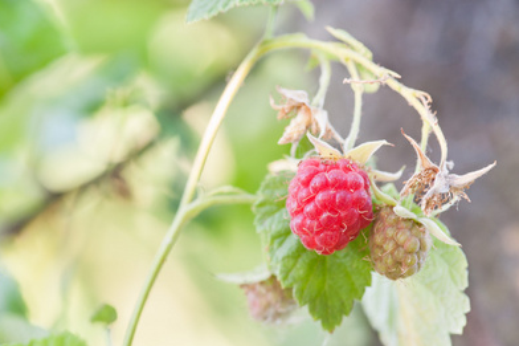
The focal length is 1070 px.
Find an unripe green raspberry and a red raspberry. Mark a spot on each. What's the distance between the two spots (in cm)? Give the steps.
Unripe green raspberry: at (397, 244), depth ≈ 20.9 cm
Red raspberry: at (329, 203), depth ≈ 21.7 cm
Offset across the image ≈ 1.5 cm
Depth offset = 21.7 - 20.9 = 0.8 cm
Distance = sqrt(offset across the image^2 + depth offset^2) = sqrt(1.5^2 + 0.8^2) = 1.7 cm
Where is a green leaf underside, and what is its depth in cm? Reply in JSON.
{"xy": [306, 264], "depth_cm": 22.7}
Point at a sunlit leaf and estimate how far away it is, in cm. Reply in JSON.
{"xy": [421, 312], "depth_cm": 24.9}
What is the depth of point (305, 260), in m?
0.227
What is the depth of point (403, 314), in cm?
25.6
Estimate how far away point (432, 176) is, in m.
0.213
